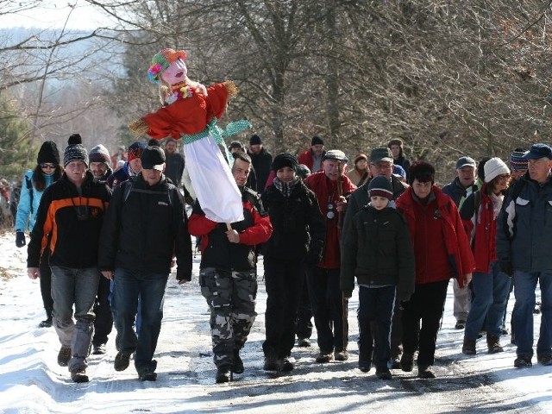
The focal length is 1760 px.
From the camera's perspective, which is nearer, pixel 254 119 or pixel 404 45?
pixel 404 45

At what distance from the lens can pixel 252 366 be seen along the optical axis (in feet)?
55.5

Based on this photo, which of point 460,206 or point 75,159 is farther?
point 460,206

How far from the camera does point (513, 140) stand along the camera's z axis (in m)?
29.3

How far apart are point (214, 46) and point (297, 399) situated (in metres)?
32.5

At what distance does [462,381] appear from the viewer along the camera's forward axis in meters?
15.3

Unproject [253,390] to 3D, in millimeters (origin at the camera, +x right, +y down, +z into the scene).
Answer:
(-193, 1544, 14852)

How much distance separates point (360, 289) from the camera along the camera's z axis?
15955 millimetres

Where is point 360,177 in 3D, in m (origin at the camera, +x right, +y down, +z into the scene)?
(1.02, -0.36, 21.23)

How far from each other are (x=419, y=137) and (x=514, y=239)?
18015mm

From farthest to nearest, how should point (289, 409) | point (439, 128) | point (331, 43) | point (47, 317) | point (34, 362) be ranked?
point (331, 43)
point (439, 128)
point (47, 317)
point (34, 362)
point (289, 409)

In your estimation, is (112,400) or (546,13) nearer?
(112,400)

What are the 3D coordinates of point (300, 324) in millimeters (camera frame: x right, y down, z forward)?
(271, 1297, 19417)

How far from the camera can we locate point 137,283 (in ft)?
50.8

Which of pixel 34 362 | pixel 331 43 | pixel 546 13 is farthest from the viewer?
pixel 331 43

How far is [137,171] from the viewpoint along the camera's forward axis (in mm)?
18263

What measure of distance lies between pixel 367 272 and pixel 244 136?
119ft

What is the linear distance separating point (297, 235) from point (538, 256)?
2261 mm

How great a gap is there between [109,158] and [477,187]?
166 inches

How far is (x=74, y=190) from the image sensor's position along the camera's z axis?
1544cm

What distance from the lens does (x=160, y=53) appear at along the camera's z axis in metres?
15.2

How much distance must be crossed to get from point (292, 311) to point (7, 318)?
675 centimetres

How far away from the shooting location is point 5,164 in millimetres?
77721
